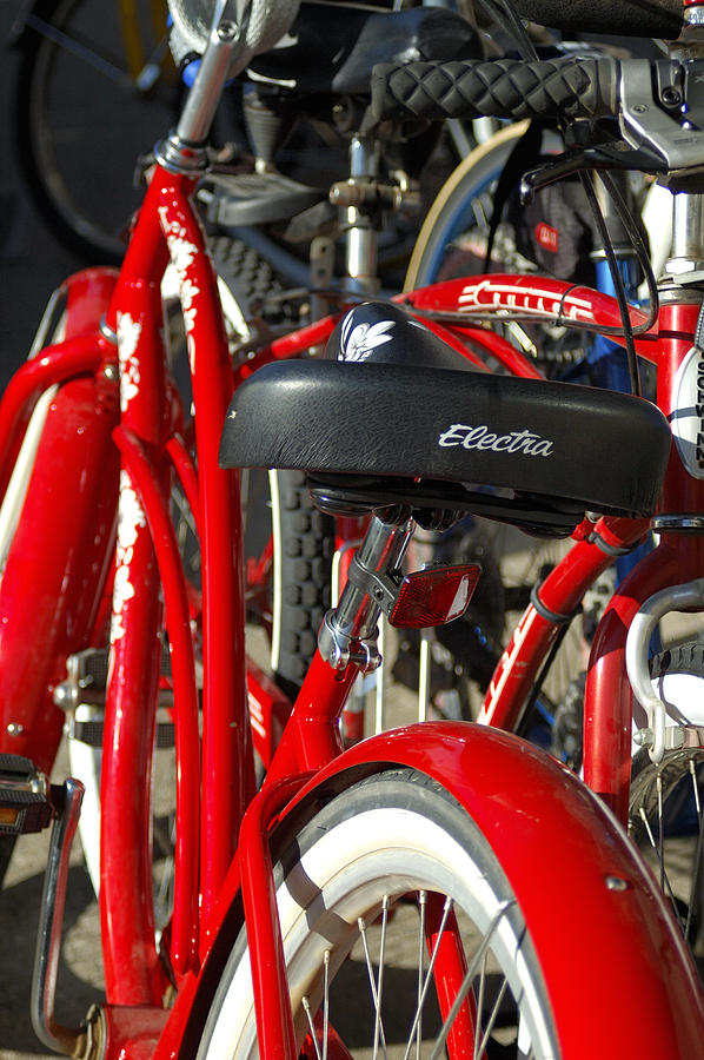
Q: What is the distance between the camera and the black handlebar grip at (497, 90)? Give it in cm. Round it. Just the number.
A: 92
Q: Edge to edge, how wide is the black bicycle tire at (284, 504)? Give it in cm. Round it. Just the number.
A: 6
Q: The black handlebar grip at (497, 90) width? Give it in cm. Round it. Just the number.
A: 3
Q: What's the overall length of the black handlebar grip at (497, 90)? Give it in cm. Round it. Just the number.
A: 13
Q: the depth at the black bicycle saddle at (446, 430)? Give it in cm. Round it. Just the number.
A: 81
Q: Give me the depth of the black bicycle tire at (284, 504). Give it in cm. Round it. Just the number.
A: 149
